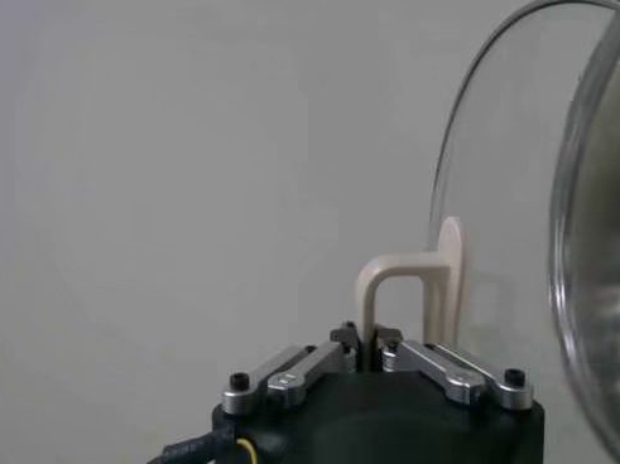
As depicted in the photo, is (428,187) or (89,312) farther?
(89,312)

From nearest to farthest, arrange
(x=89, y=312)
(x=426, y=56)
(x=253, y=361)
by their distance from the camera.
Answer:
(x=426, y=56)
(x=253, y=361)
(x=89, y=312)

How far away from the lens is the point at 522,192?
0.47m

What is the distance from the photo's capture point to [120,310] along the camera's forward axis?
582mm

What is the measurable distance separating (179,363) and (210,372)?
0.144 ft

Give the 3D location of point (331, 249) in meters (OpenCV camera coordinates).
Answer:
(0.028, 0.021, 0.517)

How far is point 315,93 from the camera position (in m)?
0.52

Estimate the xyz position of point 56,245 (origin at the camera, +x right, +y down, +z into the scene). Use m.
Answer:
(-0.352, 0.019, 0.602)

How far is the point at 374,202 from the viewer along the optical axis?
0.51 metres

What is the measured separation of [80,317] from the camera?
59.6 cm

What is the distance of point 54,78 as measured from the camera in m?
0.60

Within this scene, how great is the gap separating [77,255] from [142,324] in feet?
0.44

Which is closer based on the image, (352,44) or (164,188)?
(352,44)

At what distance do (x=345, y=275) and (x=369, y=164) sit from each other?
0.459 feet

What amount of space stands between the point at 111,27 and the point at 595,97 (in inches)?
23.05

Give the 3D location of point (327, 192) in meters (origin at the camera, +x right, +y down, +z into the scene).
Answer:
(0.023, -0.049, 0.516)

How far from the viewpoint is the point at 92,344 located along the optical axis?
59.2 cm

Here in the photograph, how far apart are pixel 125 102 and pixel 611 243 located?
0.59m

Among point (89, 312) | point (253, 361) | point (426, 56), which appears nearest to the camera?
point (426, 56)

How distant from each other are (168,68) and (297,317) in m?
0.37

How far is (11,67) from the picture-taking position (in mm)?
614

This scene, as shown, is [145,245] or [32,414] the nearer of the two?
[145,245]

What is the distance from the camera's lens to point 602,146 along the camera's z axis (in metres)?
0.31
